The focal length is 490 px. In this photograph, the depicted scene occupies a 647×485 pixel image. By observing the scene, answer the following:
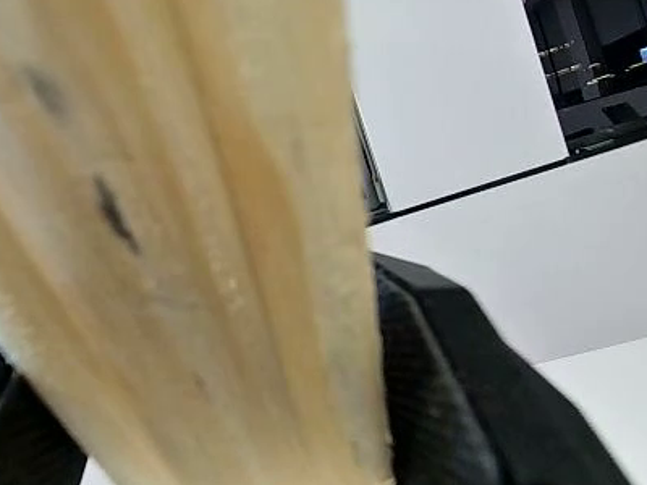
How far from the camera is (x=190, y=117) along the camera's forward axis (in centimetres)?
5.3

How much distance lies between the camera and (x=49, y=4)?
5.4cm

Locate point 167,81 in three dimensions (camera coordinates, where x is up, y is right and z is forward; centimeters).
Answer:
(1.8, -1.7, 5.3)

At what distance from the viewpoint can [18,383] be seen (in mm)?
59

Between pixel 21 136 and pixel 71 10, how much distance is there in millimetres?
17

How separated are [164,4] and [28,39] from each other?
0.017 m

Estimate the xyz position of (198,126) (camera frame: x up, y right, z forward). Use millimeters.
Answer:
(13, -14, 54)

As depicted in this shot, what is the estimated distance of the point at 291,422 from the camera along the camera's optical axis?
68 mm

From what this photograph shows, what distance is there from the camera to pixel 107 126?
0.053m

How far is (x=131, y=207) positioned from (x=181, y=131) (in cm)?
1.0

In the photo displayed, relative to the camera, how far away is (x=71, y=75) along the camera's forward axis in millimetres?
56

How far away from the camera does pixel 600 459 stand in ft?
0.201

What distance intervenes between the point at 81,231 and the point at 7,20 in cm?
2.7

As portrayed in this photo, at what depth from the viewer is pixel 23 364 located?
59 millimetres

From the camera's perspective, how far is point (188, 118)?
2.10 inches

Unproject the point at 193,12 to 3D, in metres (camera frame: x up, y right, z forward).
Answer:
(0.027, -0.015, 0.056)
